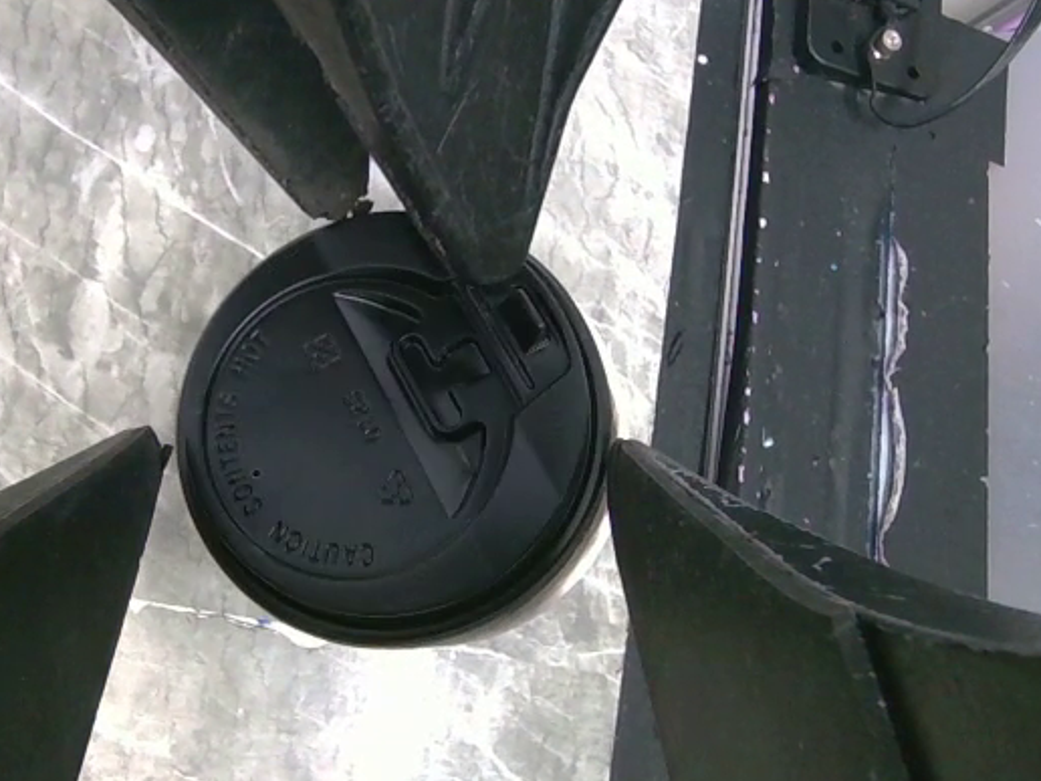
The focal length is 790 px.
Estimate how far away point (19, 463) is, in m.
0.248
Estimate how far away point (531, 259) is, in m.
0.151
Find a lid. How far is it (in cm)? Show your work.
Pixel: (394, 436)
Endpoints: (190, 363), (600, 511)
Apparent span = √((600 - 190)² + (511 - 363)²) = 436 px
Real span ≈ 8.3 cm
Distance = focal length · real span / apparent span = 790 · 8.3 / 436 = 15.0 cm
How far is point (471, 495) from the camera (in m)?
0.143
